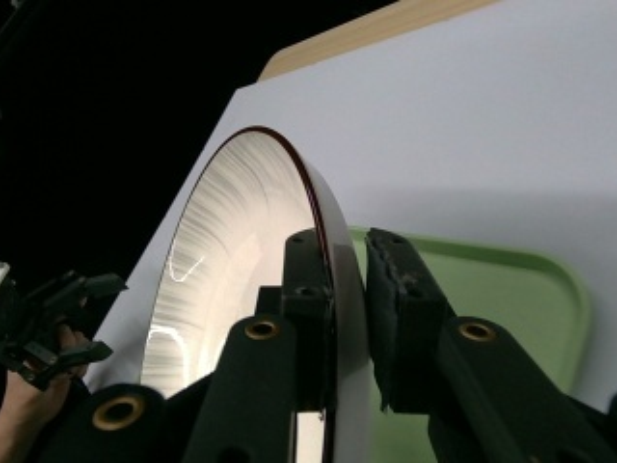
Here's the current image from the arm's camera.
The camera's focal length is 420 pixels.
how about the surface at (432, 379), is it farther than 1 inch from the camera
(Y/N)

Y

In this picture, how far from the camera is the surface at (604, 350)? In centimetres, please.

19.1

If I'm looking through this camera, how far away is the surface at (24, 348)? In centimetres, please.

40.1

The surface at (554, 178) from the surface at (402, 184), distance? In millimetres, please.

108

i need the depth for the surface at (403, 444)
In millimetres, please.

230

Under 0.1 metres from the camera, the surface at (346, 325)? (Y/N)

Y

